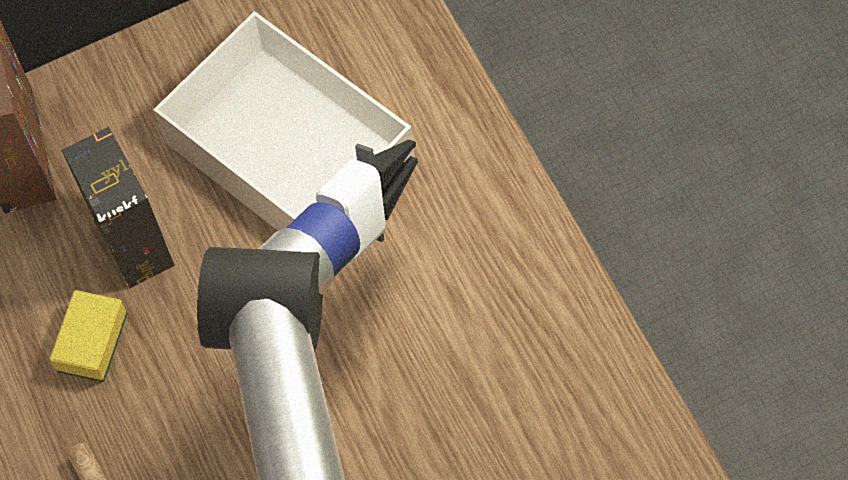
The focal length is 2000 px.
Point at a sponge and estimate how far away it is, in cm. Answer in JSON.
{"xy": [88, 336], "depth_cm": 226.5}
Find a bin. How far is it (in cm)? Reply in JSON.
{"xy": [272, 121], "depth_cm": 241.4}
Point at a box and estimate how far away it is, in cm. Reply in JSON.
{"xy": [119, 207], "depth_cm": 217.9}
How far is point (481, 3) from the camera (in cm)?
340.9
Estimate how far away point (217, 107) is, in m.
2.427
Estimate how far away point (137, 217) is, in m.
2.206
